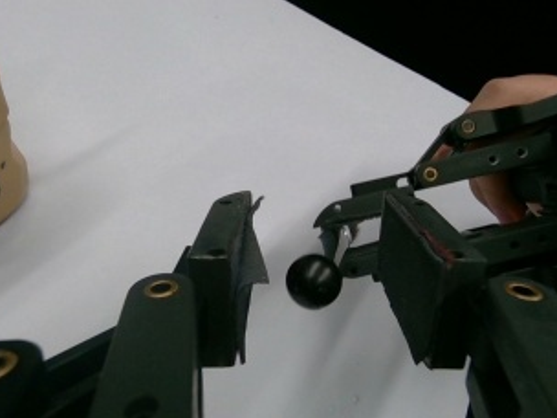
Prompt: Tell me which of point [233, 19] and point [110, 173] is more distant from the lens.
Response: Point [233, 19].

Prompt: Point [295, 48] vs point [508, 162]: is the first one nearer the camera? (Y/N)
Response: N.

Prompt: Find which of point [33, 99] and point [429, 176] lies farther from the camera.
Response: Point [33, 99].

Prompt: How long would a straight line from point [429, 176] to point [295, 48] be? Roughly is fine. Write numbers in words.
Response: Three hundred nineteen millimetres.

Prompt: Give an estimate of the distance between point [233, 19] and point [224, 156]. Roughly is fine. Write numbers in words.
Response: Two hundred seventeen millimetres.

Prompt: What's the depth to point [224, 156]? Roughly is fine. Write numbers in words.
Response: Two hundred eighty-nine millimetres.

